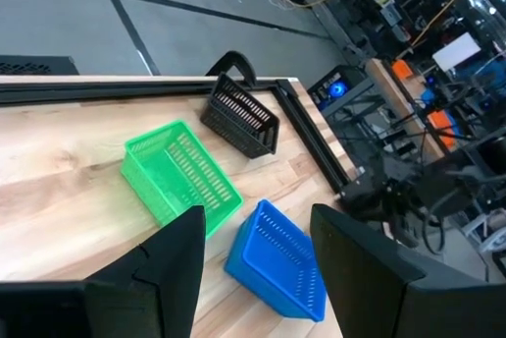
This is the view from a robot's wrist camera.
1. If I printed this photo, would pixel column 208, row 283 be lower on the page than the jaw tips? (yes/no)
Yes.
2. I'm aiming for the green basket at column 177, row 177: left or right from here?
The green basket at column 177, row 177 lies to the gripper's left.
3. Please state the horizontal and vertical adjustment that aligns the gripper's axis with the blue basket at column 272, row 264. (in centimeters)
The alignment correction needed for the blue basket at column 272, row 264 in the gripper's own frame is 5.7 centimeters to the right and 26.2 centimeters down.
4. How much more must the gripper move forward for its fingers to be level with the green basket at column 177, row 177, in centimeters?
Measured along the approach axis, the fingertips are short of the green basket at column 177, row 177 by 34.4 centimeters.
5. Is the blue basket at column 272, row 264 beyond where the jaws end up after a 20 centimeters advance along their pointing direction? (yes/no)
Yes
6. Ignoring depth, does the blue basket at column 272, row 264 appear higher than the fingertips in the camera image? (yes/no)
No.
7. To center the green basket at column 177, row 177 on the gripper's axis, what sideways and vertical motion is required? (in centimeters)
To center the green basket at column 177, row 177 on the tool axis, the gripper moves 8.9 centimeters to the left and 12.5 centimeters down.
